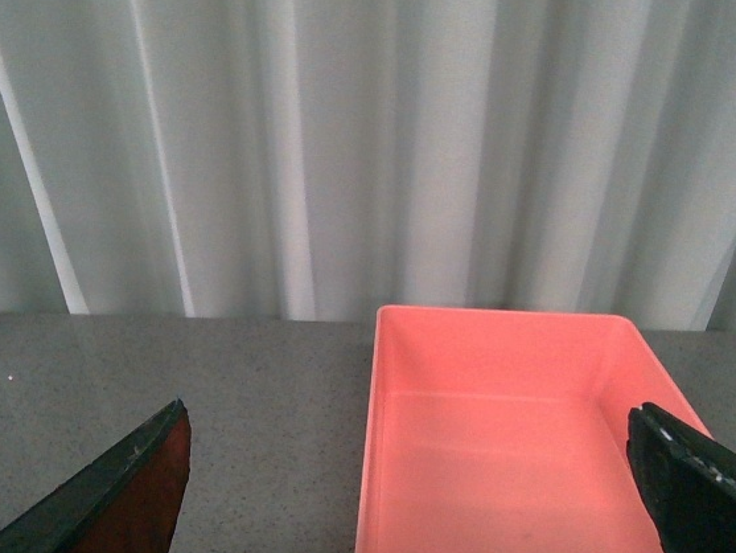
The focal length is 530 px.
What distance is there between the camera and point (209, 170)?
614 millimetres

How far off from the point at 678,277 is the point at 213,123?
0.587m

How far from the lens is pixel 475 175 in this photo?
1.972 ft

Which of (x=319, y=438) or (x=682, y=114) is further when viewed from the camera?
(x=682, y=114)

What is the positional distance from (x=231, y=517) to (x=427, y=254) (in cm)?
37.4

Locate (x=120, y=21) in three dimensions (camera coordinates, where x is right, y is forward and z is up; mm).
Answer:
(-251, 536, 258)

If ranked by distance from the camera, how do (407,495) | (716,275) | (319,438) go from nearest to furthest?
(407,495) → (319,438) → (716,275)

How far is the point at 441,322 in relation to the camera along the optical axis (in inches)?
20.72

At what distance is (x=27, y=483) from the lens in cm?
44.8

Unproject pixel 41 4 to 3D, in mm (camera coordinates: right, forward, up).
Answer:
(-326, 526, 271)

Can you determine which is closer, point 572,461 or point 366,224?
point 572,461

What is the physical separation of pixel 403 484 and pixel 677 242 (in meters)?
0.452

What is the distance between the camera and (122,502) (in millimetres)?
75

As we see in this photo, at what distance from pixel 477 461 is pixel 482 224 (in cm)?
28.8

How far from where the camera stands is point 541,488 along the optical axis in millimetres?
448

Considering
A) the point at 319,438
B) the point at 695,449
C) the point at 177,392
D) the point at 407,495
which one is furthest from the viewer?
the point at 177,392

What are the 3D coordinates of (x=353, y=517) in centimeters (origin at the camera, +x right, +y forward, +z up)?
(-1.2, 42.0, -19.7)

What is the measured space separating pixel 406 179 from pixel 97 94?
358 millimetres

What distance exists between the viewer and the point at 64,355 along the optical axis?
0.617 m

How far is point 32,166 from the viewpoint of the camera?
1.937 ft

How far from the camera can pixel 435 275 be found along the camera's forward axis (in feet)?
2.195

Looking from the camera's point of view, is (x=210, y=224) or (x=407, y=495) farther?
(x=210, y=224)
